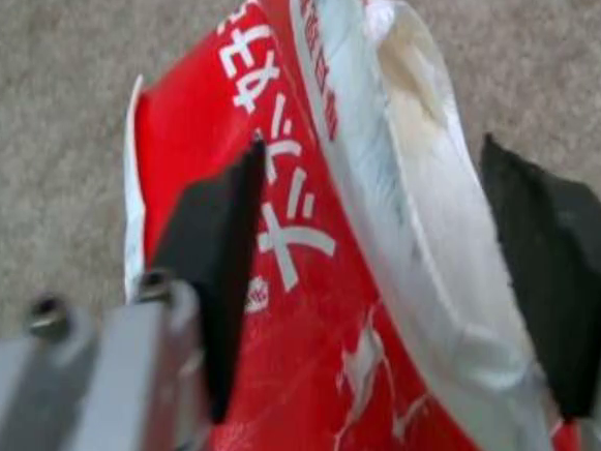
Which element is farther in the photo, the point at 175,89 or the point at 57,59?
the point at 57,59

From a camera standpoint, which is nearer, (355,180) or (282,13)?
(355,180)

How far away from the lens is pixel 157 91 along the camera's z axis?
0.168m

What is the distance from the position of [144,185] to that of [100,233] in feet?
0.102

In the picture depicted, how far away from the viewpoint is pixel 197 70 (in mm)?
159

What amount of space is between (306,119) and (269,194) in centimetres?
1.8

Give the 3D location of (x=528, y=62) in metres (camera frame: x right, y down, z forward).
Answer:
(0.074, -0.040, 0.157)

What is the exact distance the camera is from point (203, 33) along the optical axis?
198 mm

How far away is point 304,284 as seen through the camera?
4.93 inches

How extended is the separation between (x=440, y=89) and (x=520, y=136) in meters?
0.029

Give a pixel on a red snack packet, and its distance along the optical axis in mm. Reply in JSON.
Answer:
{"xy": [302, 244], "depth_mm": 128}

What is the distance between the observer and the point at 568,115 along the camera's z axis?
14.7 cm

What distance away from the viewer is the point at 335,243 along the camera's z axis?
123 mm

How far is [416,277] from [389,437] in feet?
0.125

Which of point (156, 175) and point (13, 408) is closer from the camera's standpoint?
point (13, 408)

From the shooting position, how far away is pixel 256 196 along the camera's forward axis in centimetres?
11.2

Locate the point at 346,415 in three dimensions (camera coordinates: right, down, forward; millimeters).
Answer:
(10, 31, 111)

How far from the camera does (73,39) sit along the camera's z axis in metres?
0.215
